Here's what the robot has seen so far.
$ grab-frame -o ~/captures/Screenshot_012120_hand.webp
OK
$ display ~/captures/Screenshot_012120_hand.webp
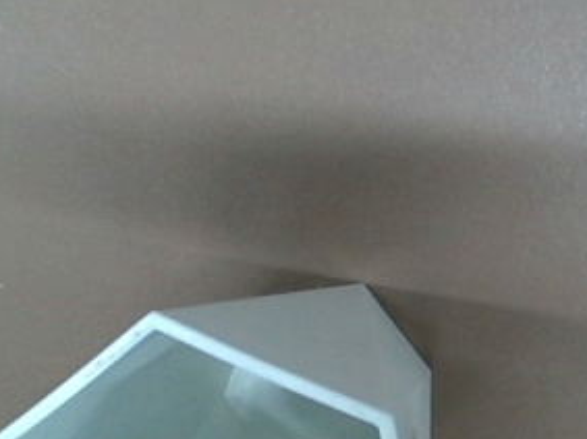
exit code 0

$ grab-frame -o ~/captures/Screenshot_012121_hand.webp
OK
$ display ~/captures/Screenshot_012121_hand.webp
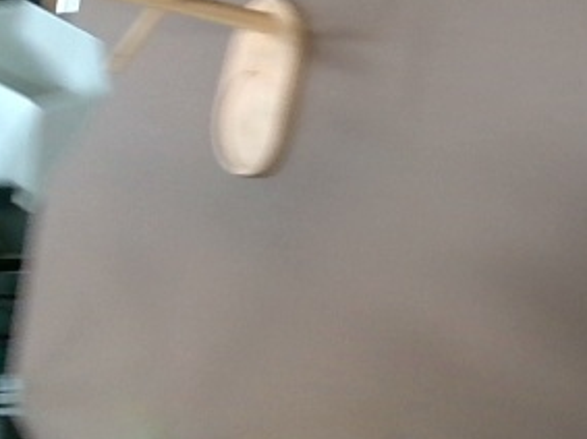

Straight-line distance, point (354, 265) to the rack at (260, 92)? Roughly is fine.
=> That's roughly 27cm.
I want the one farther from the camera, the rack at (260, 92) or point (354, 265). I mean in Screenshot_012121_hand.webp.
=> the rack at (260, 92)
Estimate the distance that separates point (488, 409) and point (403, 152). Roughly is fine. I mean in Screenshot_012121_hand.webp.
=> Just about 26cm.
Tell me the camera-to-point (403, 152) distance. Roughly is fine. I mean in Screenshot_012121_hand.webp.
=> About 80cm.
